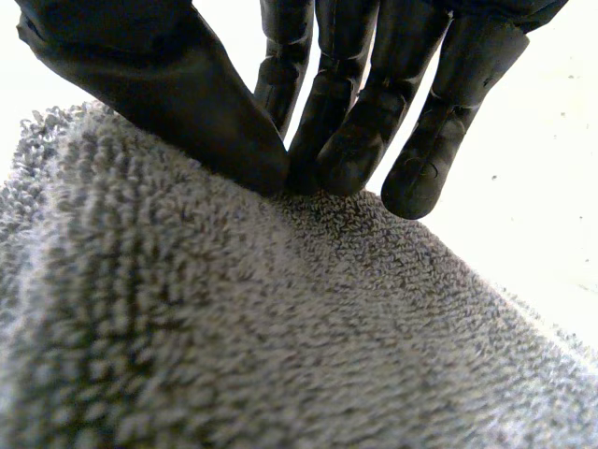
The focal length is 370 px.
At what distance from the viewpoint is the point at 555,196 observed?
52.1cm

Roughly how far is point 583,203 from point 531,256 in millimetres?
99

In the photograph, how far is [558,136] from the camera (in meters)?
0.52

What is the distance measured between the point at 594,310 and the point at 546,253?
0.12 m

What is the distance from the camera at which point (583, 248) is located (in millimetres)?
496

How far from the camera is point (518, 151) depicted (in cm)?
55.8

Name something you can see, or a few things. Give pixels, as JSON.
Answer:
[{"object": "towel", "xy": [281, 327]}]

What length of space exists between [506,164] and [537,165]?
0.140ft

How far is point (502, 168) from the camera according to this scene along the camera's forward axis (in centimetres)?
57.5

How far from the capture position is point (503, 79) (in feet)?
1.88

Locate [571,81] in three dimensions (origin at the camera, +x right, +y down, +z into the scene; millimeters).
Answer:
(384, -194, 508)

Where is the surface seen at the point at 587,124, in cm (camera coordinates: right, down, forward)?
(39.5, -13.1, 49.4)

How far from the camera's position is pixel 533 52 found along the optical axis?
54.2 cm

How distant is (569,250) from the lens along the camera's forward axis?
50.8 cm

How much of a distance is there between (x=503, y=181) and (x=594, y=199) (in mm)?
119
